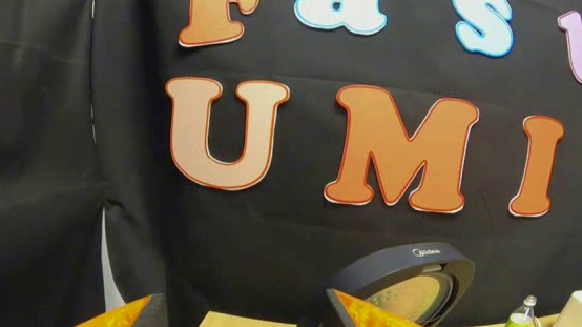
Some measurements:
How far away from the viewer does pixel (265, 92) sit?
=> approx. 813 millimetres
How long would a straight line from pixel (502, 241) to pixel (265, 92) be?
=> approx. 806 millimetres
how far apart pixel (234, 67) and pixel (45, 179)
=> approx. 577 millimetres
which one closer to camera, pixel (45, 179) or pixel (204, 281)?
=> pixel (45, 179)
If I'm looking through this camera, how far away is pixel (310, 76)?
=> approx. 804 millimetres
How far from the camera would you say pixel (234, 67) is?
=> approx. 821 millimetres
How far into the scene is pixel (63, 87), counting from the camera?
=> approx. 711 millimetres
